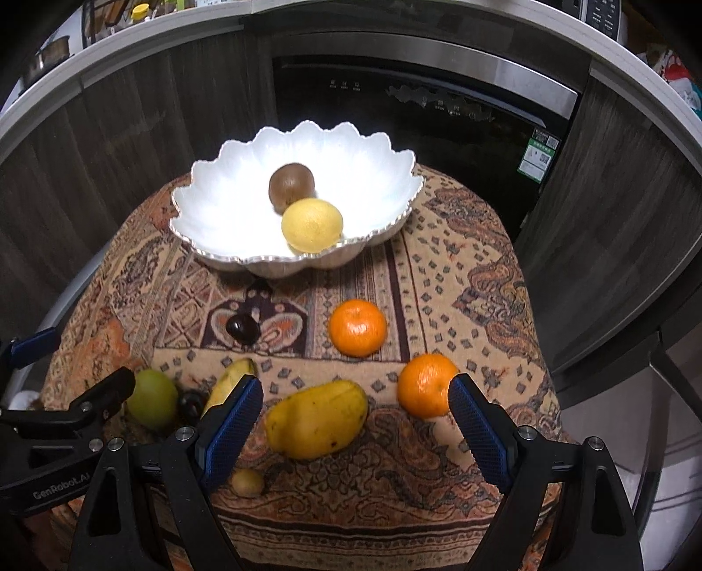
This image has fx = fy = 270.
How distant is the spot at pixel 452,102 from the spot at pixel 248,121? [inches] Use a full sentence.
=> As the crow flies, the spot at pixel 248,121 to the spot at pixel 452,102 is 18.7 in.
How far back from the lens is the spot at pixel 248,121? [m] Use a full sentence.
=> The distance between the lens and the spot at pixel 248,121 is 0.518 m.
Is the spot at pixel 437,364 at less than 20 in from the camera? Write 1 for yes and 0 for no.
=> 1
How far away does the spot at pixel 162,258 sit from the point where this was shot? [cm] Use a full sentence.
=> Measured from the camera, the spot at pixel 162,258 is 27.9 cm away.
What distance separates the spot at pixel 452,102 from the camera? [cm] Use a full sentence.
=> The camera sees the spot at pixel 452,102 at a depth of 32.4 cm.
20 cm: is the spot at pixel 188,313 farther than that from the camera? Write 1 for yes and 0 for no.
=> 1
